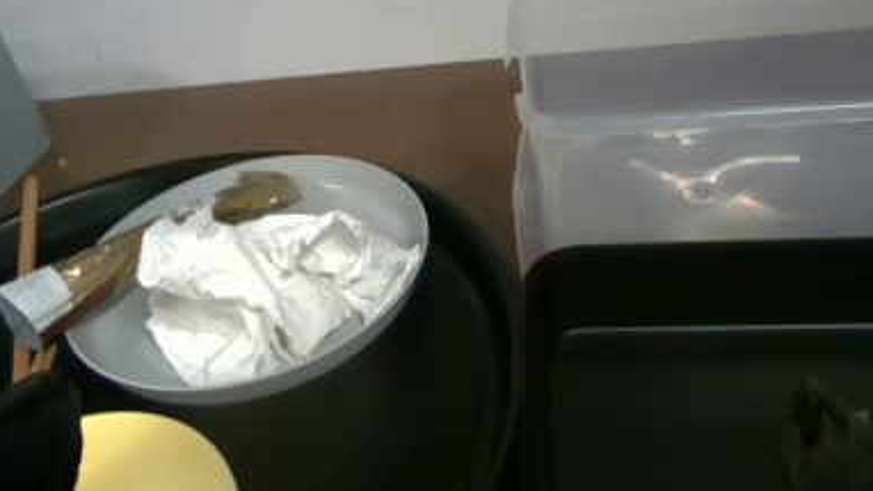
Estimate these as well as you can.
Q1. Is the white napkin at (259, 284) more or less of a hazard to an arm working on the left side of the view than to one on the right?
A. less
B. more
A1. B.

Q2. If the white napkin at (259, 284) were pushed to the right in the image, would it end up nearer the photo's centre?
A. yes
B. no
A2. A.

